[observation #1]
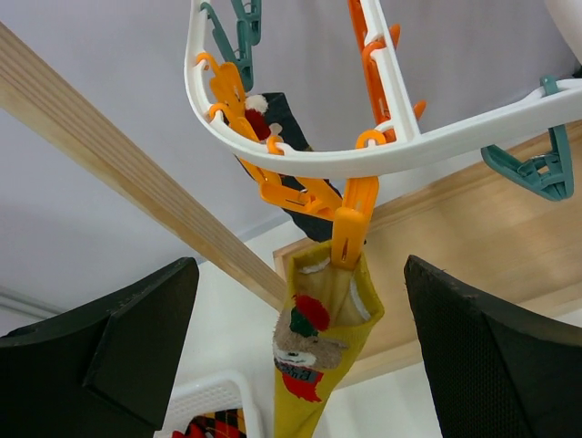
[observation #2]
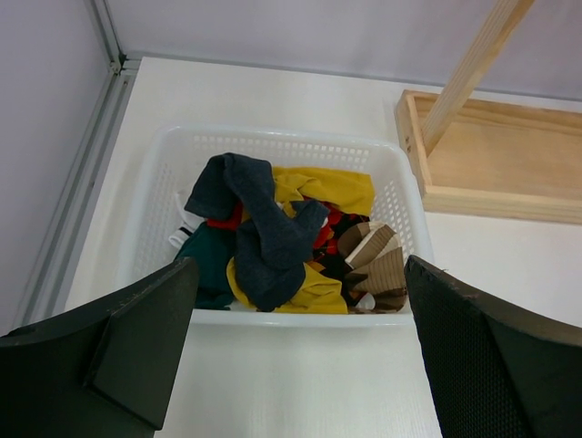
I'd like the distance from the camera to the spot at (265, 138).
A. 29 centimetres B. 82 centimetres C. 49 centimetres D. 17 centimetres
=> C
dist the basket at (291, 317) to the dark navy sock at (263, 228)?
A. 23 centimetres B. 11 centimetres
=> B
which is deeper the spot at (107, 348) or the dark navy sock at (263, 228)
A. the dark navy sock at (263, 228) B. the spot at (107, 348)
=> A
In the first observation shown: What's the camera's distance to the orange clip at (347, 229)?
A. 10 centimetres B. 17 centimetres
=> B
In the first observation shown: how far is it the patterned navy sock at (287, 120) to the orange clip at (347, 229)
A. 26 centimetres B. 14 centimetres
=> B
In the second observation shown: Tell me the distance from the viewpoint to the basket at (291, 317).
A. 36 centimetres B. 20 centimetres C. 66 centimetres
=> A
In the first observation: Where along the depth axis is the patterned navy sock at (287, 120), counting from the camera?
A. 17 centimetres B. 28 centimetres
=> B
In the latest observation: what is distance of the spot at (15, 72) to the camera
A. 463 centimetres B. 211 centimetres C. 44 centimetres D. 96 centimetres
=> C
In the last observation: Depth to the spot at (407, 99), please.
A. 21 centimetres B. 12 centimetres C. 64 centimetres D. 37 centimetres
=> C
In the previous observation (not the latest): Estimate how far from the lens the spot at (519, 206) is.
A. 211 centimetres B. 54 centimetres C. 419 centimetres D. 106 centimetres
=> B
